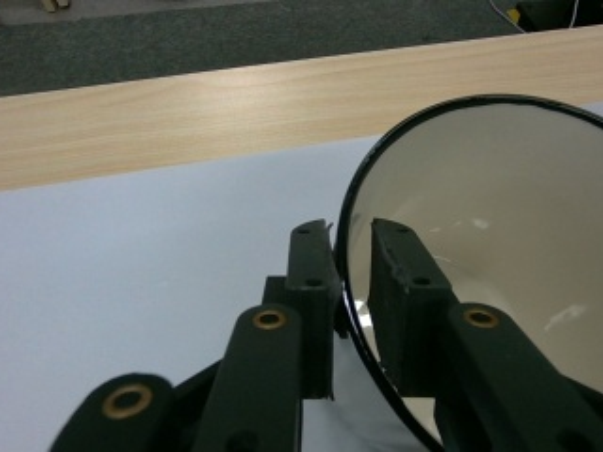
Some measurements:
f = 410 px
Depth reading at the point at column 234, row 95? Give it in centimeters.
about 26.4 cm
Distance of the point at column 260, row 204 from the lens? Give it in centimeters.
about 19.9 cm
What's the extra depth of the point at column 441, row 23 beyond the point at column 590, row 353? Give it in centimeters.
about 123.7 cm
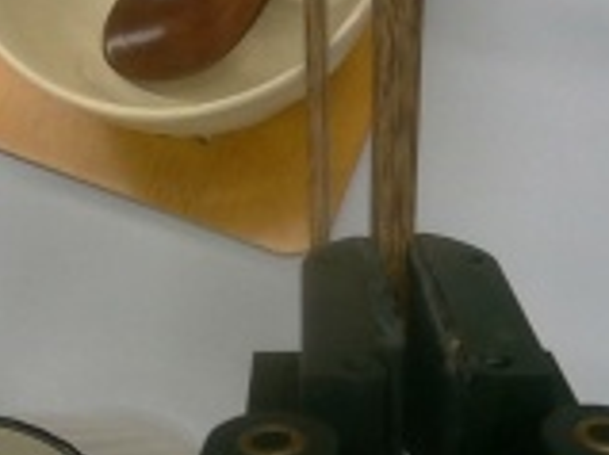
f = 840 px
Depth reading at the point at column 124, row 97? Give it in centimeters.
about 25.5 cm
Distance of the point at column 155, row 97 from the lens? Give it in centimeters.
about 26.2 cm
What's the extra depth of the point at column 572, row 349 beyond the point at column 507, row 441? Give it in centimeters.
about 17.6 cm
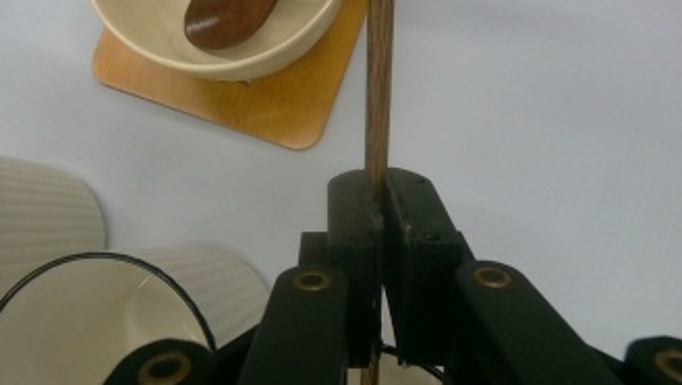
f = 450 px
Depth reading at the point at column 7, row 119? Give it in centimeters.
about 25.7 cm
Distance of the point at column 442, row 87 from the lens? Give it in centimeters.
about 24.2 cm
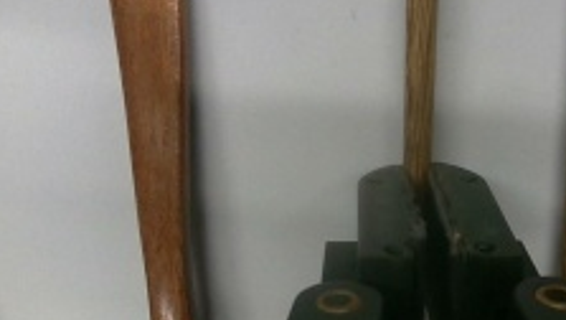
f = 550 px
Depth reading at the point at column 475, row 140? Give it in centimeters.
about 10.6 cm
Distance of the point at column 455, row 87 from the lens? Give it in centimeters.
about 10.5 cm
